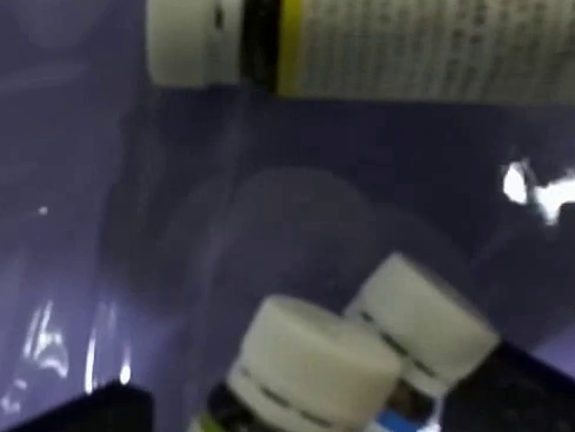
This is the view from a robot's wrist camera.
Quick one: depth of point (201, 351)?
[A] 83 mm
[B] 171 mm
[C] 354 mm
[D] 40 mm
[B]

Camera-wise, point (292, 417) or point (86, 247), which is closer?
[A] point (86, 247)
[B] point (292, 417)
[B]

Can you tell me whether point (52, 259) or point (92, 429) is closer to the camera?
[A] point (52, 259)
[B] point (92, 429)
[B]

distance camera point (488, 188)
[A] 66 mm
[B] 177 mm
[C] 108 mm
[B]

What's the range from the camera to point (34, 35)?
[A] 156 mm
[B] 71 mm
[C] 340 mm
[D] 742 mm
[A]

